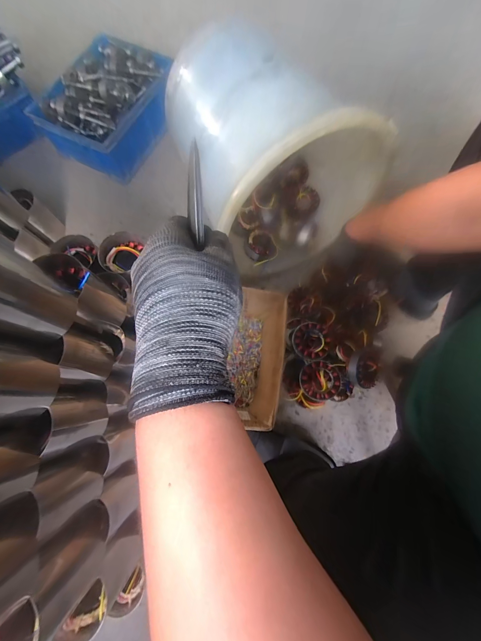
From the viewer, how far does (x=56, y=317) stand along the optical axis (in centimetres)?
32.1

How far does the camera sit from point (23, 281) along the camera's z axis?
0.268 m

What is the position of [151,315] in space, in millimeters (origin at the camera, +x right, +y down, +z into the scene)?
(-53, -3, 152)

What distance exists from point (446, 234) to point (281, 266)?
432 mm

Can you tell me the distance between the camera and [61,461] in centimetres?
36.2

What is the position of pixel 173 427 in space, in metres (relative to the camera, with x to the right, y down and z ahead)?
(-0.031, 0.050, 0.118)

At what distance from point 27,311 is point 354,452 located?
2.386 feet

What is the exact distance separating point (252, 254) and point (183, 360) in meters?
0.615

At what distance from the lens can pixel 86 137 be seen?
0.719 meters

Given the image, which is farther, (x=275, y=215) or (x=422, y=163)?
(x=422, y=163)

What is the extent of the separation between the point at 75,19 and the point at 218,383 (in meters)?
1.905

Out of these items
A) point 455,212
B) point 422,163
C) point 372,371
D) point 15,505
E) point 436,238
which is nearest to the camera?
point 15,505

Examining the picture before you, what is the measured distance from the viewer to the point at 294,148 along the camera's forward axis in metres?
0.392

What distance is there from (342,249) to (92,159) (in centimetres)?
78.9

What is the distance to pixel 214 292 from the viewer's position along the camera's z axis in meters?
0.155

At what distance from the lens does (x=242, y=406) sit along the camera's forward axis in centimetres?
65.1

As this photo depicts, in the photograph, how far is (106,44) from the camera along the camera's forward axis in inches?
31.05

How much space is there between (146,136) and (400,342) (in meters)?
0.997

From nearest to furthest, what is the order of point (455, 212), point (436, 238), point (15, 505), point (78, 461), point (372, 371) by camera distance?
point (15, 505) → point (455, 212) → point (436, 238) → point (78, 461) → point (372, 371)

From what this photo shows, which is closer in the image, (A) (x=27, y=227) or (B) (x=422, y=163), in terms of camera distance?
(A) (x=27, y=227)

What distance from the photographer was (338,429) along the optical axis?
0.651m

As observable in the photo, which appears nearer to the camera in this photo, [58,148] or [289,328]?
[289,328]

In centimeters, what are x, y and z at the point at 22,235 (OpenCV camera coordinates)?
(-56.8, -22.1, 66.2)
